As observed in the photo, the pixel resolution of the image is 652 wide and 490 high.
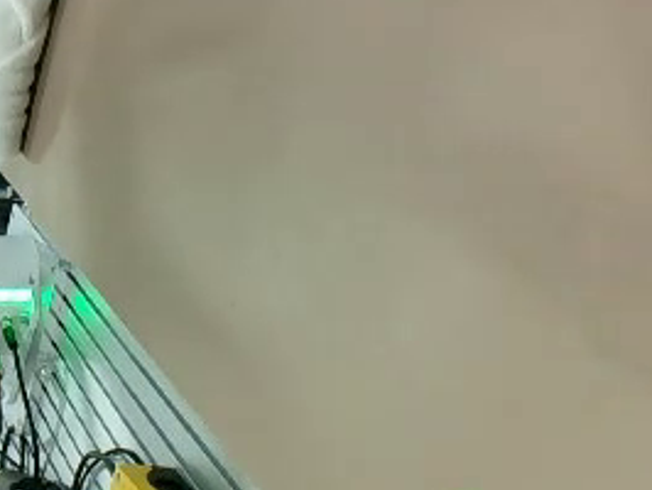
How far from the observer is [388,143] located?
1.044 ft

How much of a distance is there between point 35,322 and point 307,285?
2.570 feet

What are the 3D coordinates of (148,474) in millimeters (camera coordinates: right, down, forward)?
(-142, 186, 692)

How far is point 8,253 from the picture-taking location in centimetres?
108.3

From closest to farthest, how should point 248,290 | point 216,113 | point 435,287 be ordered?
point 435,287 < point 248,290 < point 216,113

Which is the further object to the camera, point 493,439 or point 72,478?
point 72,478

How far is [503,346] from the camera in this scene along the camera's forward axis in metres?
0.26

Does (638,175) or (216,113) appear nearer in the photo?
(638,175)

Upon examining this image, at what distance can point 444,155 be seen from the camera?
293 mm

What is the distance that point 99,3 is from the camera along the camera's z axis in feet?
1.96

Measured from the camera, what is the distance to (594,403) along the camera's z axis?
0.757ft

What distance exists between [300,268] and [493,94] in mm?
115

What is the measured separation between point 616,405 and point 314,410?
137mm

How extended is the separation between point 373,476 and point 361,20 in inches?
6.73

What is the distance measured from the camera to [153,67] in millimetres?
503

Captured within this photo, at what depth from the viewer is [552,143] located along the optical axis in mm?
255

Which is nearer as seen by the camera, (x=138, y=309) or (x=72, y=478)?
(x=138, y=309)

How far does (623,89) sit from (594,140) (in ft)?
0.06

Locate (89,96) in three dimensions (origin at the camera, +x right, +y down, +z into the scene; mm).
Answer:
(-160, -103, 588)

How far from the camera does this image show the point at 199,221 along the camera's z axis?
43.0 cm

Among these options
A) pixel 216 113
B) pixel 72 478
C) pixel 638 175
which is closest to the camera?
pixel 638 175

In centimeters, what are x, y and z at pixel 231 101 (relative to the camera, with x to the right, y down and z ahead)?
(-4.4, -6.8, 41.6)

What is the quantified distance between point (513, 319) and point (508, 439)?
1.38 inches
